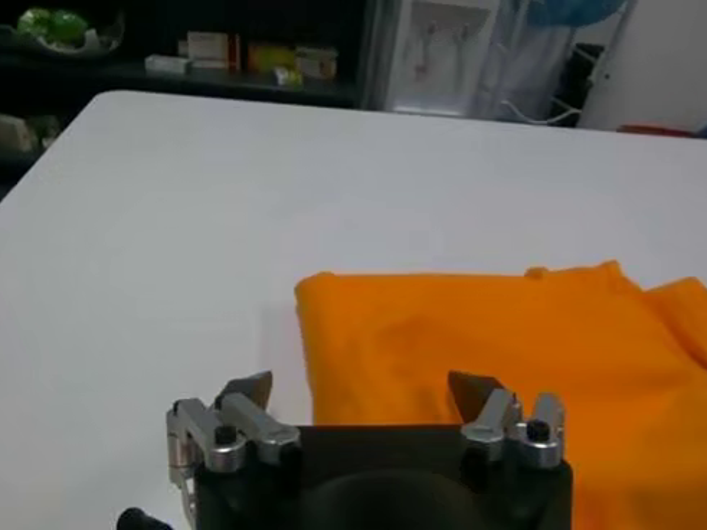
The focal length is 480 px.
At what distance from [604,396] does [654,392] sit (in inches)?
1.14

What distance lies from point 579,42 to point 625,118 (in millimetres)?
457

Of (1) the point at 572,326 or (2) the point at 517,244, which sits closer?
(1) the point at 572,326

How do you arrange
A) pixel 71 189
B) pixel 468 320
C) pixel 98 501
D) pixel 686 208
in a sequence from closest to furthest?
pixel 98 501 < pixel 468 320 < pixel 71 189 < pixel 686 208

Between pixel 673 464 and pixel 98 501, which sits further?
pixel 673 464

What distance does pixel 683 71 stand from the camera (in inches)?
76.81

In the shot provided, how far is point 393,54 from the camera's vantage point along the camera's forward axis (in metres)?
1.457

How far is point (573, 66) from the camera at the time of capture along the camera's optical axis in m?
1.783

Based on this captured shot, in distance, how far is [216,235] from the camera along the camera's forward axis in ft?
1.156

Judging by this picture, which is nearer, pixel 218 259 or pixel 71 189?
pixel 218 259

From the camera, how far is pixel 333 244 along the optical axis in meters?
0.363

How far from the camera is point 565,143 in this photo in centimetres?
58.8

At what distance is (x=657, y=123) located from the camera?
2.079 m

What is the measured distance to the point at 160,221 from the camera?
358mm

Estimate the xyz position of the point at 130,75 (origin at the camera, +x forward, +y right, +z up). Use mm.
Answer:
(1495, -712, 602)

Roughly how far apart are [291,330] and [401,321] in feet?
0.219

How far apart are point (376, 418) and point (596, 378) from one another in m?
0.138

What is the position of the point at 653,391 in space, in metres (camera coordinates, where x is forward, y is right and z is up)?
(0.268, 0.168, -0.071)

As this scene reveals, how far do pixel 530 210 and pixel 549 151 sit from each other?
0.516 feet

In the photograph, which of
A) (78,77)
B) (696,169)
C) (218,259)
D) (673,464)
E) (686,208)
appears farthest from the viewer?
(78,77)

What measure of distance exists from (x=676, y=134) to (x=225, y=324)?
7.942 ft

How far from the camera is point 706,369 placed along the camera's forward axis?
28.0cm

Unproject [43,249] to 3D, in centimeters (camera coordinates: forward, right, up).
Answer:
(31.4, -21.0, 1.0)
